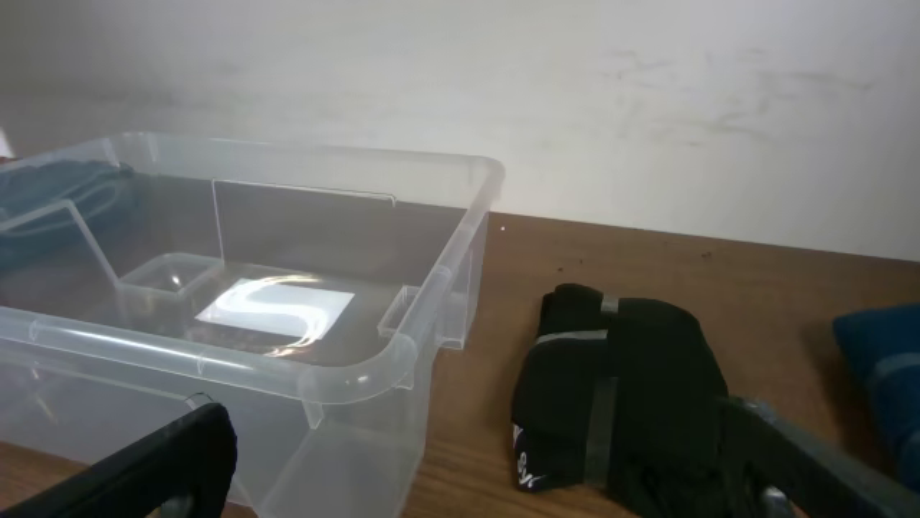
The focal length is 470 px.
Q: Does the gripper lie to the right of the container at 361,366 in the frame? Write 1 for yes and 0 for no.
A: 1
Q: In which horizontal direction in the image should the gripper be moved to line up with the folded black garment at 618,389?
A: right
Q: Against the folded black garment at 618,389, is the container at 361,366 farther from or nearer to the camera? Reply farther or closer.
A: closer
